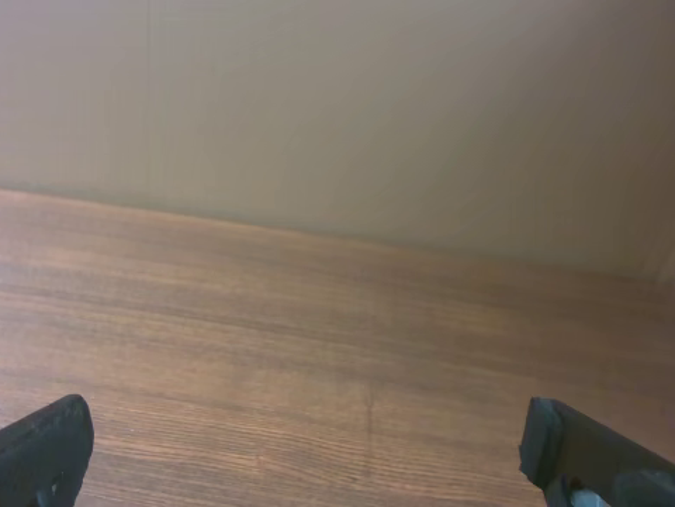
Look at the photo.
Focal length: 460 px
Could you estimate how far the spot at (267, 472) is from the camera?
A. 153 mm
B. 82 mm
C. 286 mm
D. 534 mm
C.
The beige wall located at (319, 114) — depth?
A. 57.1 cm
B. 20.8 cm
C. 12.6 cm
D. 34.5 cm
A.
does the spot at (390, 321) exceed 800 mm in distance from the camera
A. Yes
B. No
B.
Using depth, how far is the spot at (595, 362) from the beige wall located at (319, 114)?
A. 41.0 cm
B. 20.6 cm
A.
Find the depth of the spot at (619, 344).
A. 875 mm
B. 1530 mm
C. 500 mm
C.
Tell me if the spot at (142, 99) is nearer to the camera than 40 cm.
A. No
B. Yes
A.
